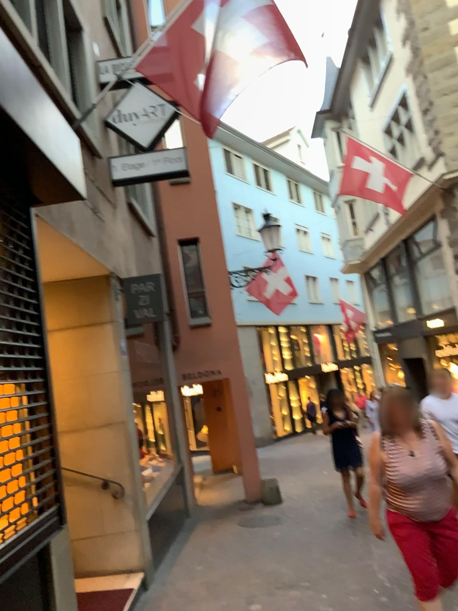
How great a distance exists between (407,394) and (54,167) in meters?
2.45

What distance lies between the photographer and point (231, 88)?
3.76 meters

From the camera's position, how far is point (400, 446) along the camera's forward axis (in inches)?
122

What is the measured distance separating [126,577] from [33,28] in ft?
14.3

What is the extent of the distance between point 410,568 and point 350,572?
155cm

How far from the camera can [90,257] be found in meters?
4.48

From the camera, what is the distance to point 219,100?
12.5 ft

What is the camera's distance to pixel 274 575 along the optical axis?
15.0 ft

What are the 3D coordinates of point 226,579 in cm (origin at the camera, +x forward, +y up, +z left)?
(465, -255, 1)

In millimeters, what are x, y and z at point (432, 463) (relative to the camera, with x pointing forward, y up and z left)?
(2971, -953, -1184)

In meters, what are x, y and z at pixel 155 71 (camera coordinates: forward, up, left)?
(4.43, 1.97, 0.63)

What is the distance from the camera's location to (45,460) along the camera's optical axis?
2.77 meters

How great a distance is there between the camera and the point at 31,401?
111 inches

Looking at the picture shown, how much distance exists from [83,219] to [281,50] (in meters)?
2.08

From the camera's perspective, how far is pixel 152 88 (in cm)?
446

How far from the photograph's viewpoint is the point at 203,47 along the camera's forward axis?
4.32 metres
